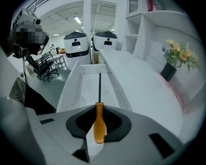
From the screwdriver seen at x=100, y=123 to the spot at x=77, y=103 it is 18.9 centimetres.
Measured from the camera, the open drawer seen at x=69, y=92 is 19.1 centimetres away.
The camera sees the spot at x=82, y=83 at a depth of 33.9 centimetres.
